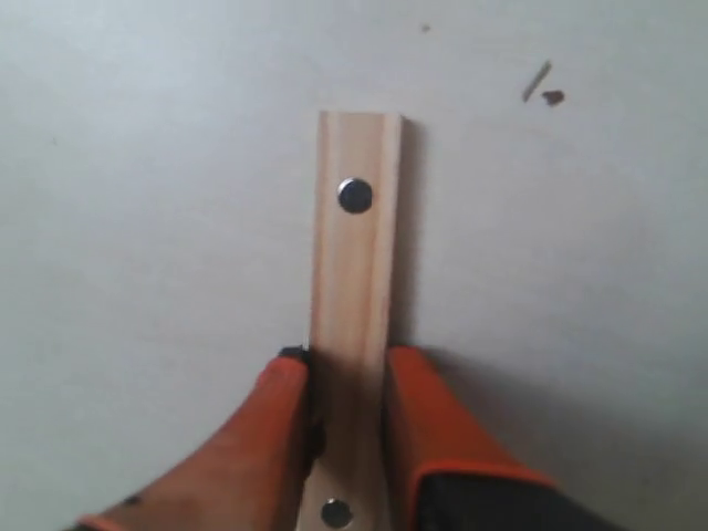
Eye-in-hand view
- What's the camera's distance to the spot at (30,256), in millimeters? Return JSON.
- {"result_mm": 130}
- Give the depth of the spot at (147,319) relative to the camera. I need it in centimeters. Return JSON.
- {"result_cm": 12.9}
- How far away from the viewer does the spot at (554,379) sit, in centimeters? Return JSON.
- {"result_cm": 11.6}
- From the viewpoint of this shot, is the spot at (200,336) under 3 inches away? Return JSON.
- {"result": false}
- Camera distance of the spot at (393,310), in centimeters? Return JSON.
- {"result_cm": 11.9}
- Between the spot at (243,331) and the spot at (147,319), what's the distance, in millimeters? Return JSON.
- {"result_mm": 23}
